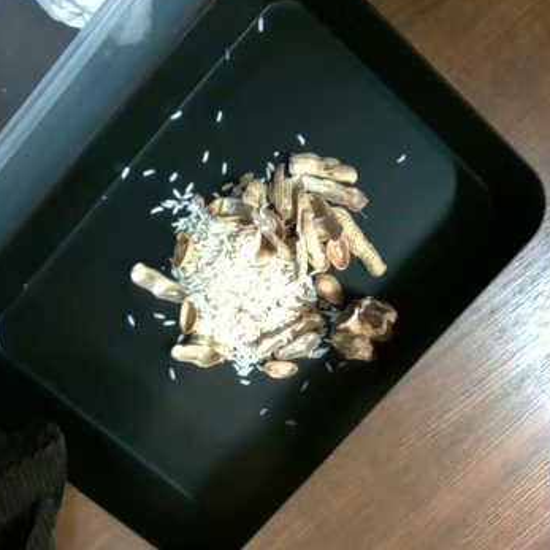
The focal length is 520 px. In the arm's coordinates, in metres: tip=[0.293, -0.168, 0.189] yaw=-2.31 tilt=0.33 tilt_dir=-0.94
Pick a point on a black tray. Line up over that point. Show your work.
Black tray: at (439, 154)
Spot straight below the gripper: (285, 291)
Gap right in the image: about 0.086 m
Gap up in the image: about 0.075 m
Image right, in the arm's axes = (cos(yaw), sin(yaw)) = (cos(-2.31), sin(-2.31)) = (-0.674, -0.739)
Image up, in the arm's axes = (-sin(yaw), cos(yaw)) = (0.739, -0.674)
Move = gap right * image right + gap up * image up = 0.086 * (-0.674, -0.739) + 0.075 * (0.739, -0.674) = (-0.003, -0.114) m
Target = tip + move = (0.293, -0.168) + (-0.003, -0.114) = (0.290, -0.282) m
Length of the move = sqrt((-0.003)^2 + (-0.114)^2) = 0.114 m
Lined up already (within 0.02 m)? 0.114 >= 0.02, so no
